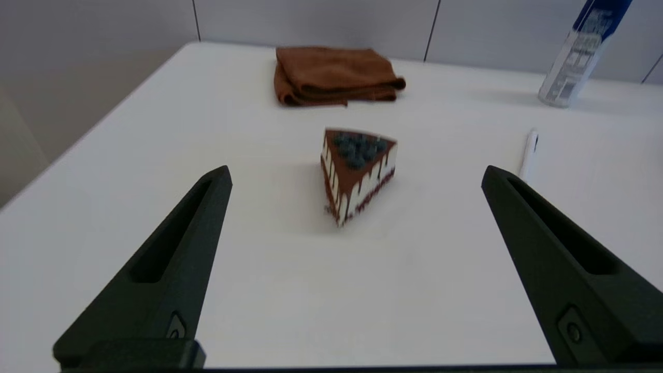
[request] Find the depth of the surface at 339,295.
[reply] The surface at 339,295 sits 235 millimetres from the camera.
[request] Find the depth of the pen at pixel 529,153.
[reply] The pen at pixel 529,153 sits 391 millimetres from the camera.
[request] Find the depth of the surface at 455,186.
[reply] The surface at 455,186 sits 336 millimetres from the camera.
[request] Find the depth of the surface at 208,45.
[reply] The surface at 208,45 sits 574 millimetres from the camera.
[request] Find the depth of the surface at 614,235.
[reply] The surface at 614,235 sits 301 millimetres from the camera.
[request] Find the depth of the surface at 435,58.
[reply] The surface at 435,58 sits 598 millimetres from the camera.
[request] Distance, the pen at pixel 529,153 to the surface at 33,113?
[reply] Taking depth into account, the pen at pixel 529,153 and the surface at 33,113 are 939 millimetres apart.
